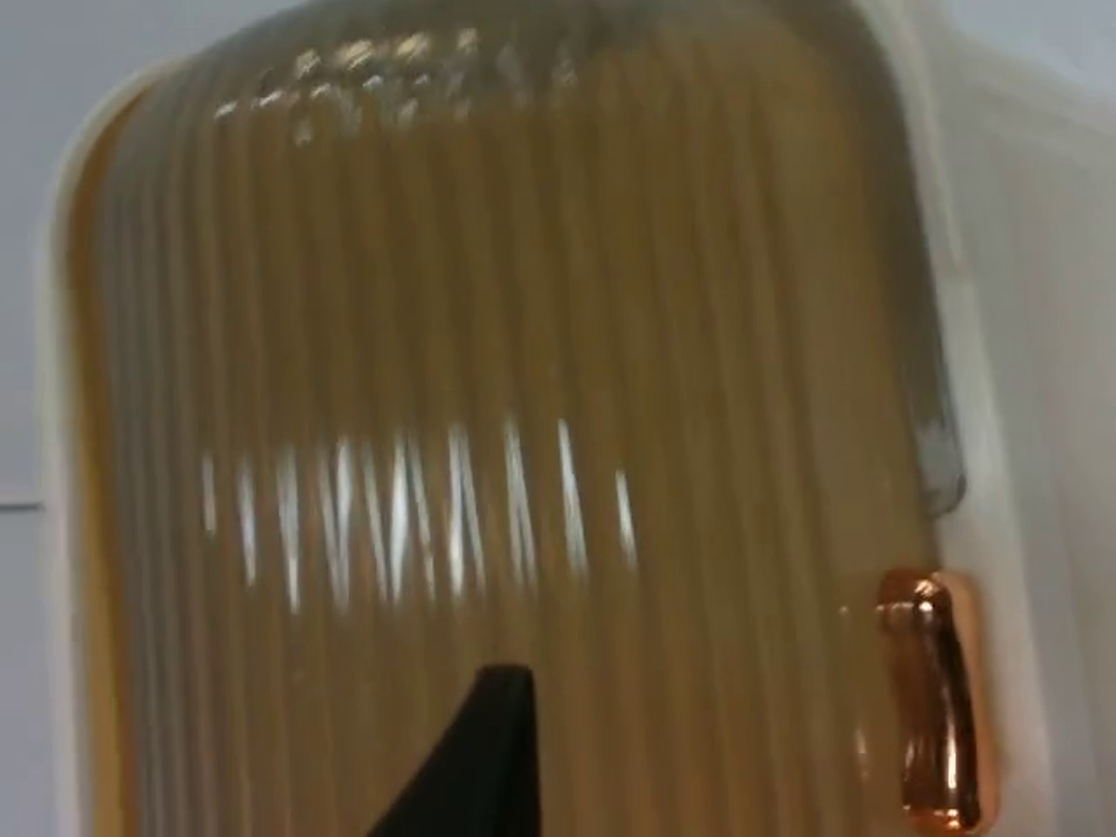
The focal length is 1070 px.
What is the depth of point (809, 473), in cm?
19.1
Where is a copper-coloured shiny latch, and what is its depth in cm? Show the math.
Pixel: (928, 614)
Edge pixels: (899, 706), (985, 696)
Apparent size = sqrt((985 - 899)^2 + (706 - 696)^2) = 87 px
True size ≈ 1.4 cm
Distance = focal length * true size / apparent size = 1070 * 1.4 / 87 = 17.2 cm
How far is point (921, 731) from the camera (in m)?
0.183
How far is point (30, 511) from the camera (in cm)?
49.3
